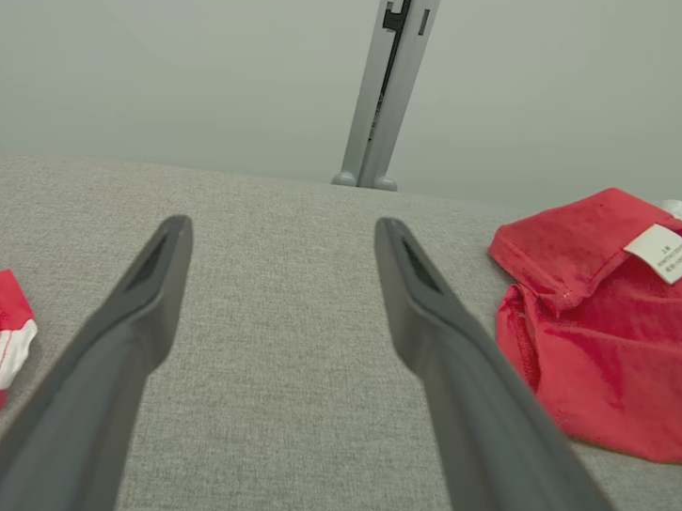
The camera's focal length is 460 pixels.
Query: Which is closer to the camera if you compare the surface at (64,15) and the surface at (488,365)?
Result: The surface at (488,365)
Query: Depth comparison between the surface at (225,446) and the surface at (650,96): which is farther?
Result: The surface at (650,96)
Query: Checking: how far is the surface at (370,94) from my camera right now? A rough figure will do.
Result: ~682 millimeters
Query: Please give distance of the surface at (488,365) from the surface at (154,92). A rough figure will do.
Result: ~674 millimeters
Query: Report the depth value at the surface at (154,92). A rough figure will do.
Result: ~624 millimeters
